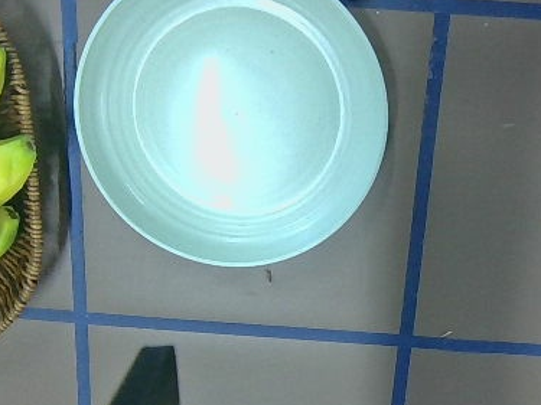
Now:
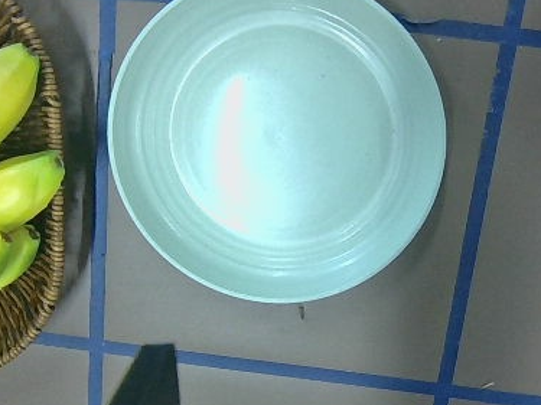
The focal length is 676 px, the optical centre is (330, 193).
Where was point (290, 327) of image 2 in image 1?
[258, 290]
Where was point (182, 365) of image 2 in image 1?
[161, 331]
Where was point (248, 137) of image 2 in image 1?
[207, 114]
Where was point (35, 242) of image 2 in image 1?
[14, 222]
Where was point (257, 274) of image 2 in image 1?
[223, 241]
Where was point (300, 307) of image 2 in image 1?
[267, 270]
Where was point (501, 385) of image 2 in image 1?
[458, 333]
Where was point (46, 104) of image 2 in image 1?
[15, 92]
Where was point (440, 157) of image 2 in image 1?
[384, 122]
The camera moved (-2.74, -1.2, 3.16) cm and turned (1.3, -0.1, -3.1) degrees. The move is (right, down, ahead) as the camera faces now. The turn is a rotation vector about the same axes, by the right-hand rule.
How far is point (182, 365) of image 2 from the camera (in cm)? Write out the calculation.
Same point in image 1: (161, 331)
Lens distortion: small
Without the rotation = (161, 331) rotated by (-1.3, 0.1, 3.1) degrees = (154, 338)
Disparity in x = 154 - 182 = -28 px
Pixels from centre = 154 - 330 = -176 px
Depth = (focal length * move right - pixels from centre * move ahead) / disparity = (676 * (-2.74) - (-176) * 3.16) / (-28) = (-1852.24 - (-556.16)) / (-28) = -1296.08 / (-28) = 46.3 cm
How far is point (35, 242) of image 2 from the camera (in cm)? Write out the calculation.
Same point in image 1: (14, 222)
Lens distortion: small
Without the rotation = (14, 222) rotated by (-1.3, 0.1, 3.1) degrees = (14, 220)
Disparity in y = 220 - 242 = -22 px
Pixels from centre = 220 - 193 = 27 px
Depth = (focal length * move down - pixels from centre * move ahead) / disparity = (676 * (-1.2) - 27 * 3.16) / (-22) = (-811.2 - 85.32) / (-22) = -896.52 / (-22) = 40.8 cm
